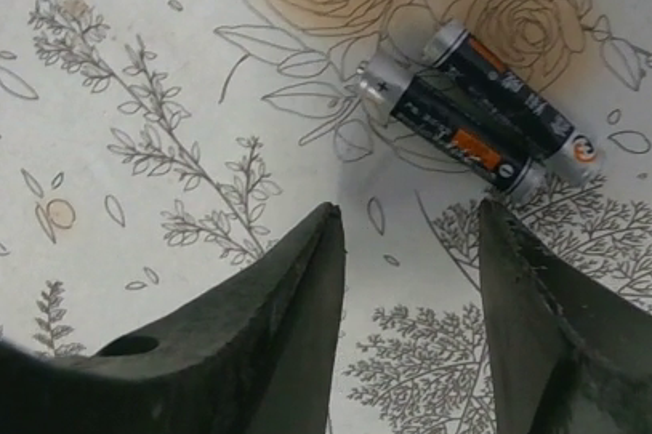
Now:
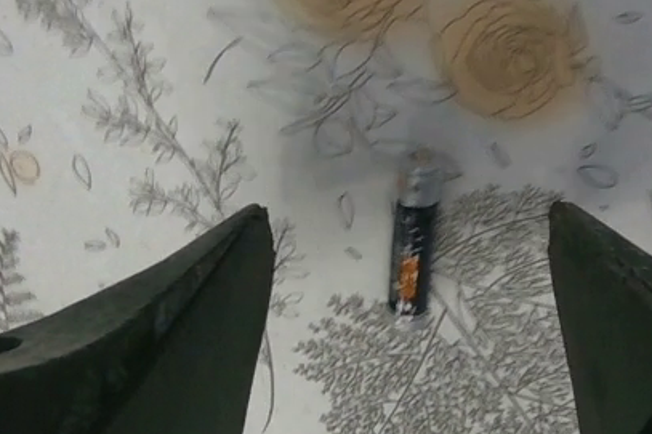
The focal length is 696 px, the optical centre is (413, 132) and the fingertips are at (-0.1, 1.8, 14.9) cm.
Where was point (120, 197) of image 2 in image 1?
[154, 232]
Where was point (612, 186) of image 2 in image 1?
[648, 151]
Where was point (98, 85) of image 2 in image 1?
[120, 122]
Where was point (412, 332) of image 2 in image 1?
[464, 339]
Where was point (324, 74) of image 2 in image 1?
[334, 76]
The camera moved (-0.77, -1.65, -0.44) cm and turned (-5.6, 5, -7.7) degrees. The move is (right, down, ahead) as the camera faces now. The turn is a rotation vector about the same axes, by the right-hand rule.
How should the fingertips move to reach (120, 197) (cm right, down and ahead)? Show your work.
Same point in image 1: (154, 232)
Lens distortion: small
Without the rotation = (154, 232) rotated by (5.6, -5, 7.7) degrees = (78, 125)
Parallax in y = 125 − 197 = -72 px
Pixels from centre = 125 − 132 = -7 px
Depth = (focal length × move down − pixels from centre × move ahead) / parallax = (696 × (-1.65) − (-7) × (-0.44)) / (-72) = (-1148.4 − 3.08) / (-72) = -1151.48 / (-72) = 16.0 cm
Right of the camera = (x − centre x) × depth / focal length = (120 − 413) × 16.0 / 696 = -6.7 cm
Down from the camera = (y − centre y) × depth / focal length = (197 − 132) × 16.0 / 696 = 1.5 cm
Offset = (right, down, depth) − fingertips = (-6.7, 1.5, 16.0) − (-0.1, 1.8, 14.9) = (-6.6, -0.3, 1.1) cm
Between the fingers? no
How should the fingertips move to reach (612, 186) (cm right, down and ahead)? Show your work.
Same point in image 1: (648, 151)
Lens distortion: small
Without the rotation = (648, 151) rotated by (5.6, -5, 7.7) degrees = (582, 110)
Parallax in y = 110 − 186 = -76 px
Pixels from centre = 110 − 132 = -22 px
Depth = (focal length × move down − pixels from centre × move ahead) / parallax = (696 × (-1.65) − (-22) × (-0.44)) / (-76) = (-1148.4 − 9.68) / (-76) = -1158.08 / (-76) = 15.2 cm
Right of the camera = (x − centre x) × depth / focal length = (612 − 413) × 15.2 / 696 = 4.3 cm
Down from the camera = (y − centre y) × depth / focal length = (186 − 132) × 15.2 / 696 = 1.2 cm
Offset = (right, down, depth) − fingertips = (4.3, 1.2, 15.2) − (-0.1, 1.8, 14.9) = (4.4, -0.6, 0.3) cm
Between the fingers? maybe
